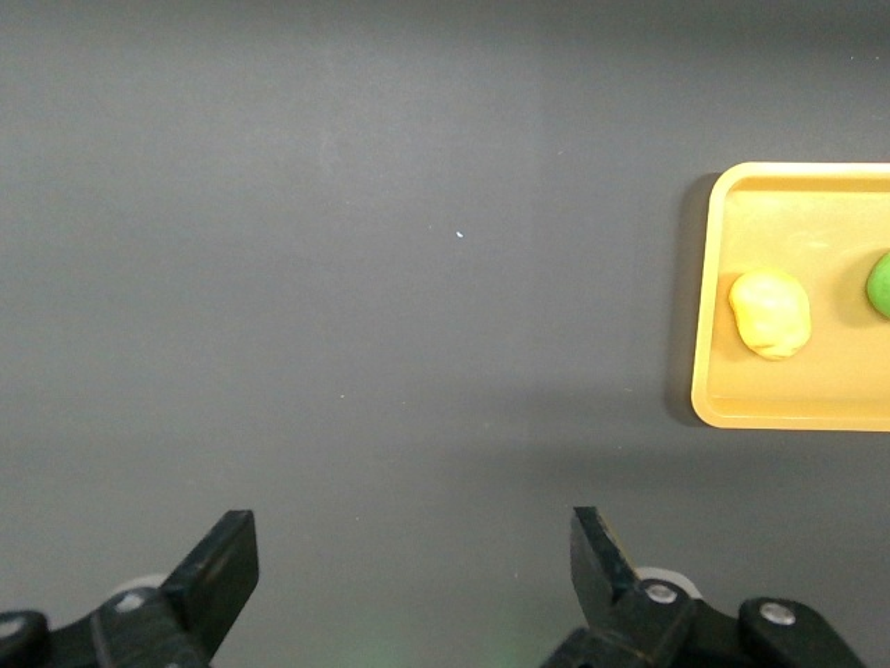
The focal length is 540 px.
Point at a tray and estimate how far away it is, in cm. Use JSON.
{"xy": [811, 221], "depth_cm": 53.7}
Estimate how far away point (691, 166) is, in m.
0.537
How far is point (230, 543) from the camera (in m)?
0.133
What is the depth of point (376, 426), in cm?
59.7
